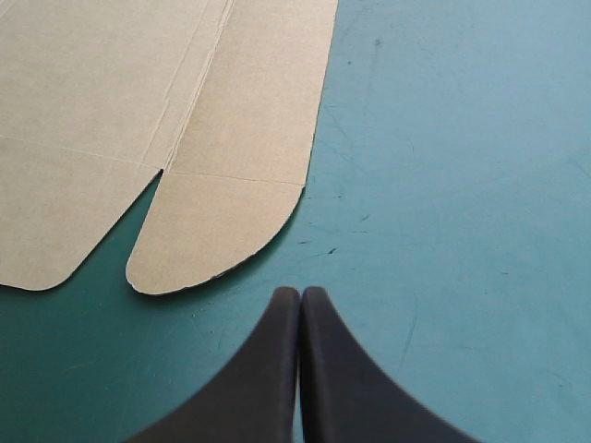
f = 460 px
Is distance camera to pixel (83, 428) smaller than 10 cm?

no

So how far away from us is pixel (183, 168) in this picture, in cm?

32.1 cm

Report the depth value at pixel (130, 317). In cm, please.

25.9 cm

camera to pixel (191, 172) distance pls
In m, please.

0.318 m

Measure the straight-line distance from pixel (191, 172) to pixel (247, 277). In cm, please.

9.1 cm

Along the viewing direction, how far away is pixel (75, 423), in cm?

22.8 cm

